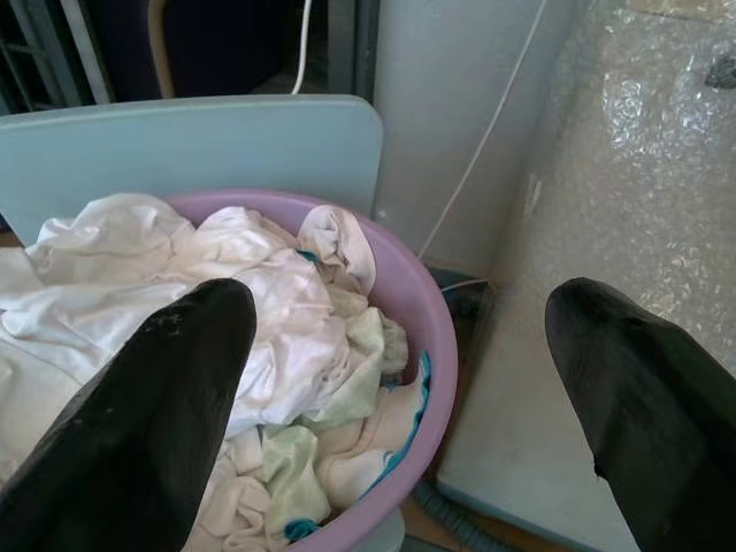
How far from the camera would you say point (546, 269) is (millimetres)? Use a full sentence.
Point (546, 269) lies at roughly 418 mm from the camera.
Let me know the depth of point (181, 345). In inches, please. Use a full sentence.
Measured from the camera, point (181, 345) is 2.7 in away.
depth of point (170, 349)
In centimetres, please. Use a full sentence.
Seen from the camera, point (170, 349) lies at a depth of 6.8 cm.
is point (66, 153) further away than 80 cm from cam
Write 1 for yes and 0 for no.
0
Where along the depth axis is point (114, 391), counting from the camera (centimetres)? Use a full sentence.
Point (114, 391) appears at a camera distance of 6.1 cm.
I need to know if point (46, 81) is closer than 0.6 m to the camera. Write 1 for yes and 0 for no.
0
